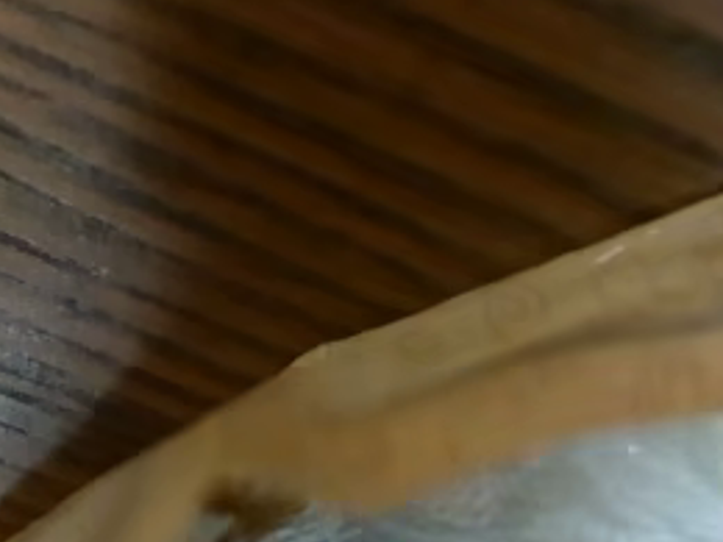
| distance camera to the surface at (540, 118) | 0.07m |
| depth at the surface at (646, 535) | 0.08m |
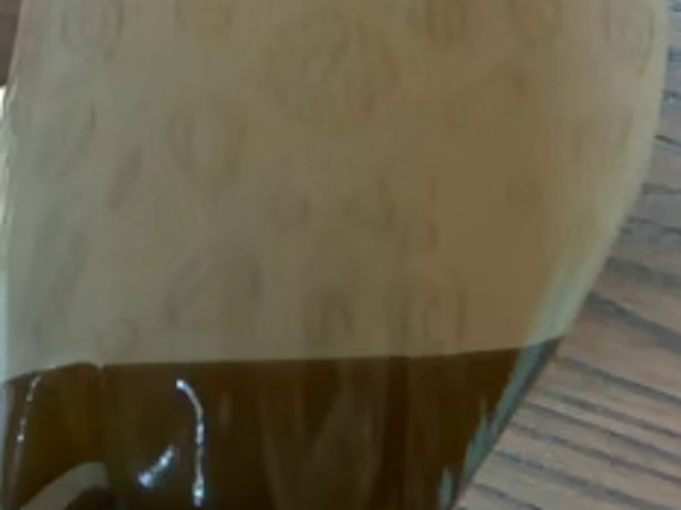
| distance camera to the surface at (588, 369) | 0.18m |
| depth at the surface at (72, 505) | 0.07m |
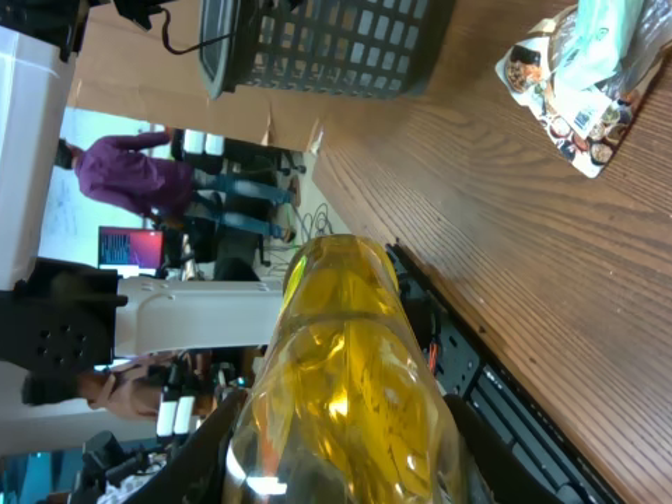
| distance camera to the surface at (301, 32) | 0.51m |
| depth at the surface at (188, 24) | 0.76m |
